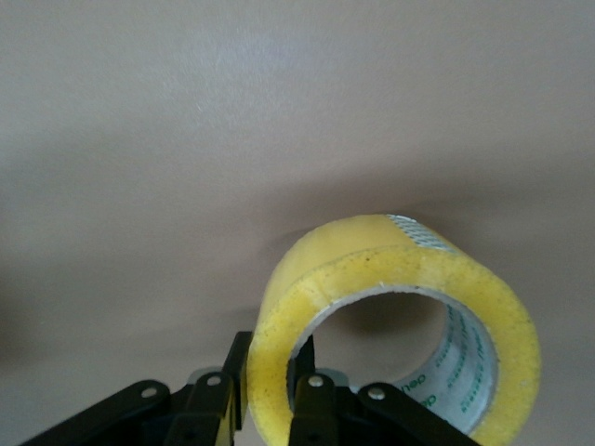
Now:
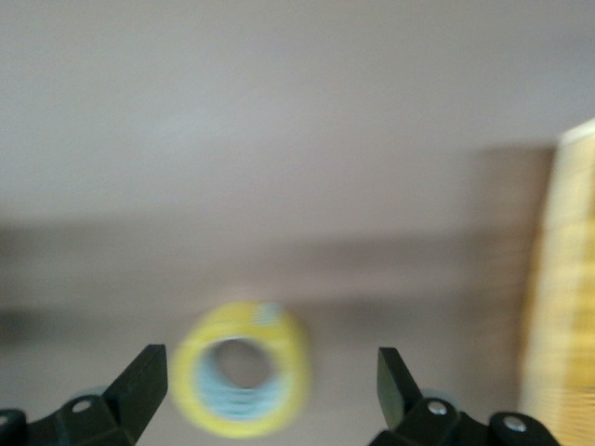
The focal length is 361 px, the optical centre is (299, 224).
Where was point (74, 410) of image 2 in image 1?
on the gripper
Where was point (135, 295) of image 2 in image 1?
[151, 246]
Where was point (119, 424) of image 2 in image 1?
on the gripper
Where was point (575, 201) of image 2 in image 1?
out of view
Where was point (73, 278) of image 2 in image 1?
[56, 235]
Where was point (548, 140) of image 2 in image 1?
out of view
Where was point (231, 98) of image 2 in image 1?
out of view
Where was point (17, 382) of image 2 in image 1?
[24, 396]
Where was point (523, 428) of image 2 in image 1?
on the gripper
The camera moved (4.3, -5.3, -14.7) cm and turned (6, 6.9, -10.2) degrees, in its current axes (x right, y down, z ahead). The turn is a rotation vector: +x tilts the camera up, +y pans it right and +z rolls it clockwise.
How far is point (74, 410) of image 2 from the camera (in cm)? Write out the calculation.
In image 1: it moves with the camera, so can't triangulate
Depth by eye ≈ 10.2 cm
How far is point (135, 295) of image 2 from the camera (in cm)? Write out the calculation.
In image 1: (151, 246)
Lens distortion: small
Corrected for the turn = (151, 246) rotated by (-6, -6.9, 10.2) degrees = (91, 254)
Shift in x = 91 − 135 = -44 px
Pixels from centre = 91 − 299 = -208 px
Depth = (focal length × move right − pixels from centre × move ahead) / shift = (361 × 4.3 − (-208) × (-14.7)) / (-44) = (1552.3 − 3057.6) / (-44) = -1505.3 / (-44) = 34.2 cm
